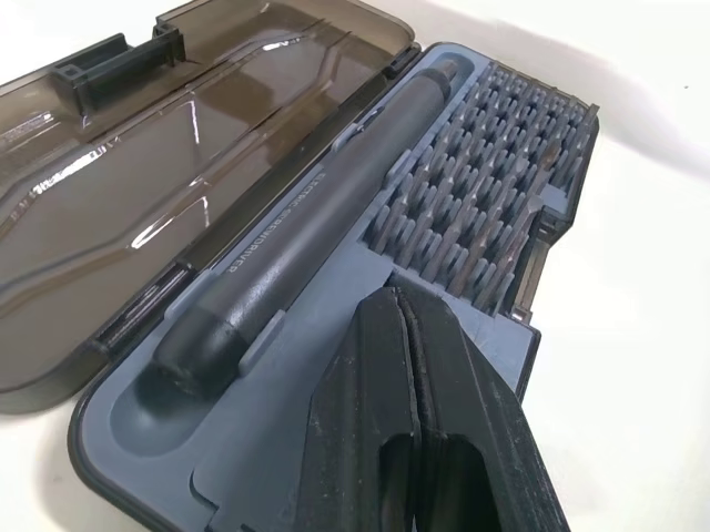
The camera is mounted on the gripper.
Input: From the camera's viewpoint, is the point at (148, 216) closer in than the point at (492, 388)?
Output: no
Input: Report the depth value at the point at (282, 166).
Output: Estimated at 13.4 cm.
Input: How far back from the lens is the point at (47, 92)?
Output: The depth is 14.4 cm.
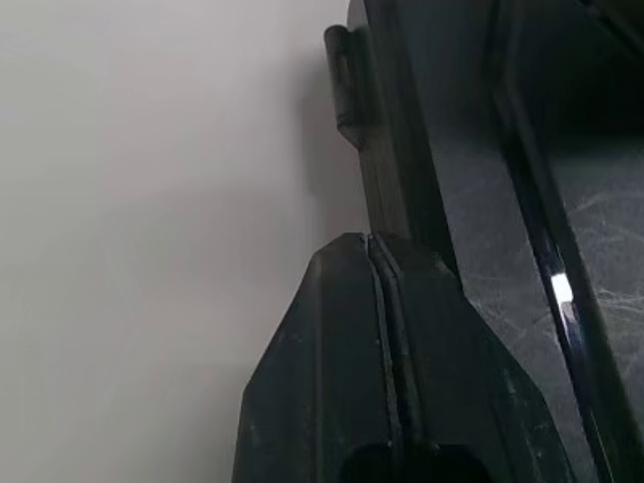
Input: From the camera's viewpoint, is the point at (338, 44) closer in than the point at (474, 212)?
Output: no
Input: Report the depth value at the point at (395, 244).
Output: Estimated at 8.1 cm.
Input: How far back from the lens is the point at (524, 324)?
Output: The depth is 9.4 cm.
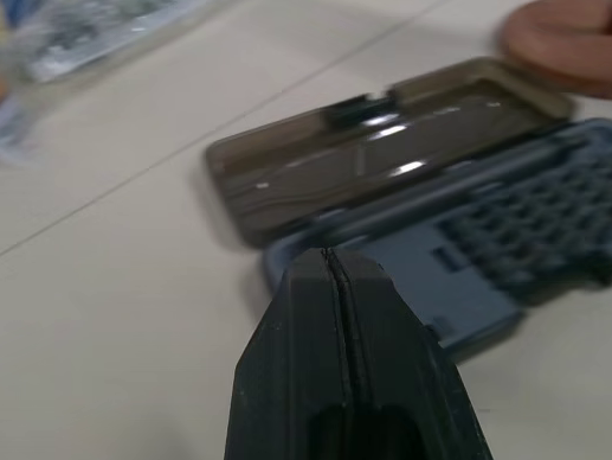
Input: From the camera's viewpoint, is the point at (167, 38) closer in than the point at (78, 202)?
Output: no
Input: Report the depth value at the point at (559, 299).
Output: Estimated at 19.7 cm.
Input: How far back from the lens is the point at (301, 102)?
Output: The depth is 32.1 cm.
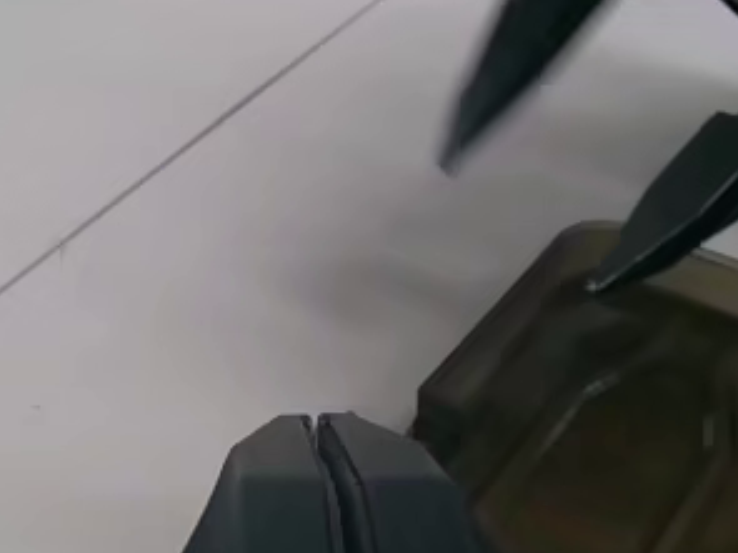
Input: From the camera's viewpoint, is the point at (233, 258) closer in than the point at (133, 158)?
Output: yes
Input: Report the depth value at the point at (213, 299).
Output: Estimated at 26.0 cm.
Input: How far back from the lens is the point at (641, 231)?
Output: The depth is 23.6 cm.
